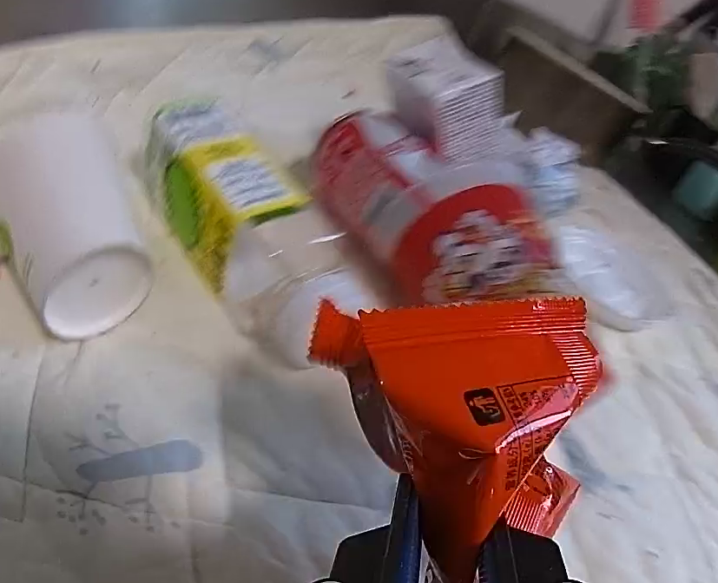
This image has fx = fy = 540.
[request] Farther one, the small carton @ (445, 95) or the white paper cup @ (68, 230)? Answer in a sentence.
[reply] The small carton sits farther back.
[request] What depth would a depth sensor at the camera report for the spot at pixel (611, 381)? Answer in a sentence.
[reply] Its depth is about 28.8 cm.
[request] Is the orange snack wrapper @ (480, 403) less than 20 cm out from the lens?
[reply] yes
[request] Is the yellow-green labelled bottle @ (224, 212) or is the spot at pixel (354, 197) the farther one from the camera? Answer in a sentence.
[reply] The spot at pixel (354, 197) lies farther out.
[request] Distance, the yellow-green labelled bottle @ (224, 212) to the small carton @ (445, 95)? Answer in a sentence.
[reply] I'd say 13.6 cm.
[request] What is the distance between the camera and the spot at pixel (634, 402)? Tell me briefly.
[reply] Approximately 28.1 cm.
[request] How far into the scene is the red noodle cup @ (454, 230), counting from the camera? Tell me briefly.
[reply] Approximately 23.1 cm.
[request] In this picture, how far from the camera is the spot at pixel (150, 447)? Tell me briefly.
[reply] 18.3 cm.
